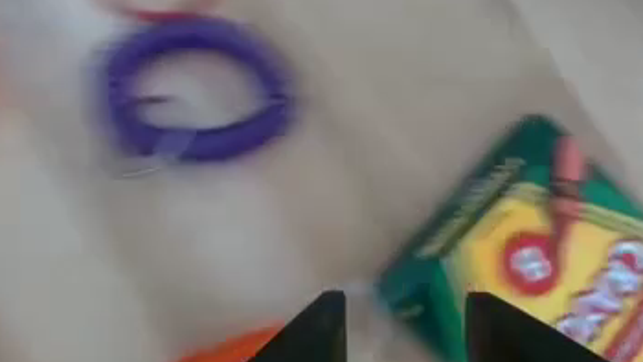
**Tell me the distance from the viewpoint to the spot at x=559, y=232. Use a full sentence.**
The spot at x=559, y=232 lies at roughly 15.8 centimetres from the camera.

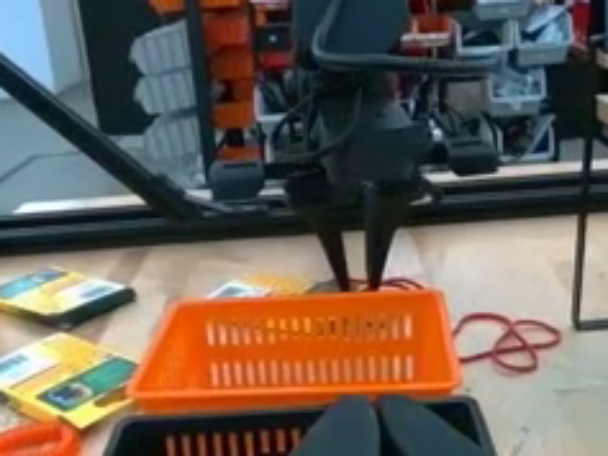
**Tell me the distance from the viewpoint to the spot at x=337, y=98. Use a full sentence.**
The spot at x=337, y=98 lies at roughly 46.1 centimetres from the camera.

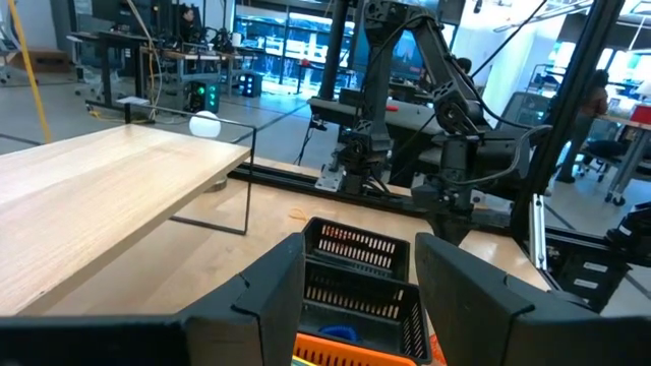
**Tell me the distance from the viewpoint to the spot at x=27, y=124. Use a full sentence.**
The spot at x=27, y=124 lies at roughly 302.8 centimetres from the camera.

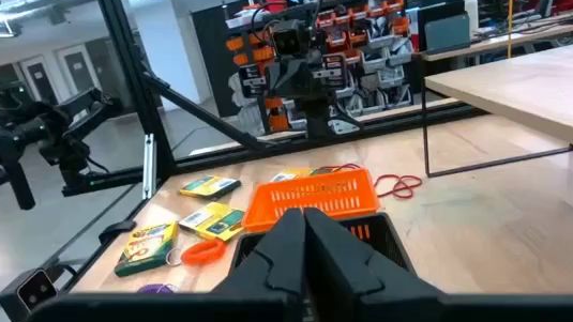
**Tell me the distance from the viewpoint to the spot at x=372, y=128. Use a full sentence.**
The spot at x=372, y=128 lies at roughly 76.7 centimetres from the camera.

